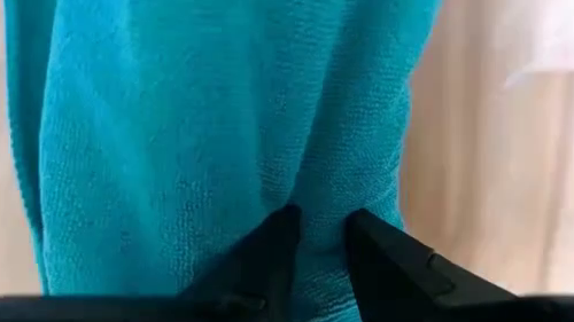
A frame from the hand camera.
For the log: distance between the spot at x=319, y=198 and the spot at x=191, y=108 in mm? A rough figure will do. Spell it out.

Forty-two millimetres.

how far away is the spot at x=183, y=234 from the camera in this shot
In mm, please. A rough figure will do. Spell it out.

One hundred one millimetres.

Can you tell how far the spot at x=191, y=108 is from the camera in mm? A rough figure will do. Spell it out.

Ninety-eight millimetres.

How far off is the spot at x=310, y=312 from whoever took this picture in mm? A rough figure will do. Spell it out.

One hundred three millimetres.

